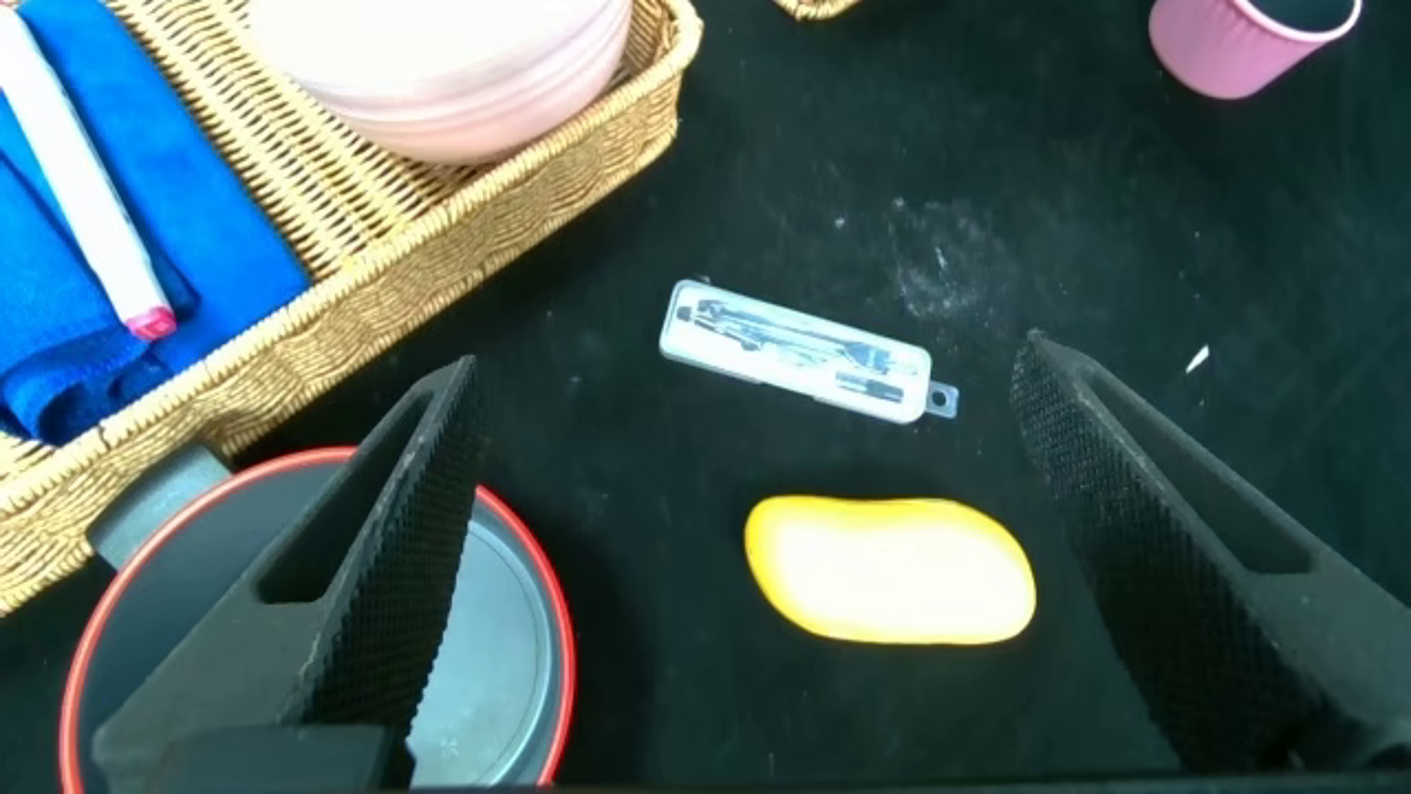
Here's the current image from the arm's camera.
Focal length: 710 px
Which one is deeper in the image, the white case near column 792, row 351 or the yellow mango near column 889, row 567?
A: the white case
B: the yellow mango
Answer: A: the white case
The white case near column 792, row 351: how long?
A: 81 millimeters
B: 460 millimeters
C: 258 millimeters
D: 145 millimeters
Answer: D: 145 millimeters
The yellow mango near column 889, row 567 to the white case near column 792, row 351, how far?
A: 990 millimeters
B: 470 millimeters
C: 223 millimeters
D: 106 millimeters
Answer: D: 106 millimeters
